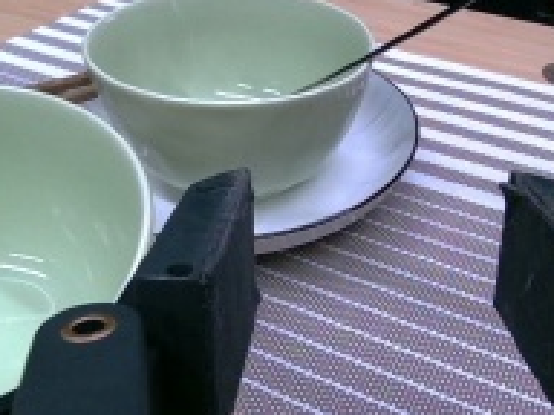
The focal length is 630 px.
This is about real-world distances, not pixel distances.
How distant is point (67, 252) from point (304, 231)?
0.274 feet

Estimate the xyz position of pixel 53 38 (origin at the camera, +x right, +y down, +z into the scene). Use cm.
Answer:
(-15.4, -11.8, 44.8)

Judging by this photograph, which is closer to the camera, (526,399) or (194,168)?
(526,399)

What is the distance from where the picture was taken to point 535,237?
88 millimetres

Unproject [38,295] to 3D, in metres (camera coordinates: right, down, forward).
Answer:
(-0.071, 0.027, 0.196)

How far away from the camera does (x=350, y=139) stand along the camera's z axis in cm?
32.3

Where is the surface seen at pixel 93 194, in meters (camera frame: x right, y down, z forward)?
(-0.052, -0.004, 0.183)

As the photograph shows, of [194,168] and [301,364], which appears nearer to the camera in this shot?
[301,364]

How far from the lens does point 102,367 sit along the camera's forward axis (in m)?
0.06

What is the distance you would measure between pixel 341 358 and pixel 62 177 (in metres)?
0.11

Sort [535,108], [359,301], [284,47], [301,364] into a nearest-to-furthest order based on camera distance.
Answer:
1. [301,364]
2. [359,301]
3. [284,47]
4. [535,108]

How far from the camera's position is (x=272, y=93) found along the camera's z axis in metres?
0.32

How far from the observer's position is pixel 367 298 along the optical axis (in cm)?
24.8

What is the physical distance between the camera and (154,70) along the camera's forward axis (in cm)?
30.5

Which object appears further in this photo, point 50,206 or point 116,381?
point 50,206

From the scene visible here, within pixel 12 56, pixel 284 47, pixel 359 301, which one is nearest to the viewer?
pixel 359 301

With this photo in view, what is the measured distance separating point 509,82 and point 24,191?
0.31 metres

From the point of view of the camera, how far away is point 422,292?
24.9 cm

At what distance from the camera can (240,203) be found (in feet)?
0.31

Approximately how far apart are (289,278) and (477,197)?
107 mm

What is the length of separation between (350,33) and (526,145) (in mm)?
124

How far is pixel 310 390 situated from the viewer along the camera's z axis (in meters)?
0.21

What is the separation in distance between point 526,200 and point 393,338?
14.9 cm
